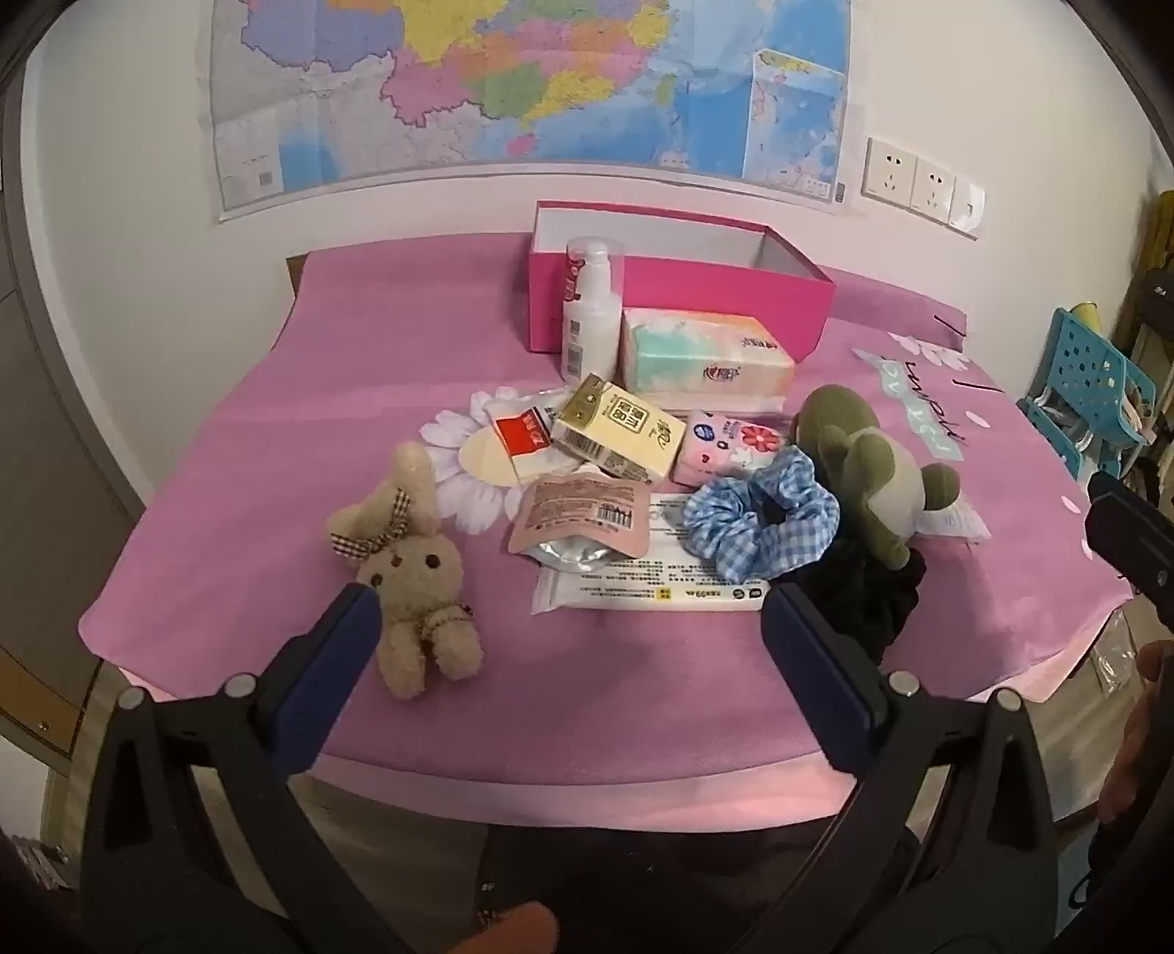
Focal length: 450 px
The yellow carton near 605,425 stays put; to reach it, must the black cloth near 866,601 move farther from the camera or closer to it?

Farther.

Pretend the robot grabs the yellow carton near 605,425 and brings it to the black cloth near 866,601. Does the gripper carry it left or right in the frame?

Right.

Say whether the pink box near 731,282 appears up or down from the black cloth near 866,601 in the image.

Up.

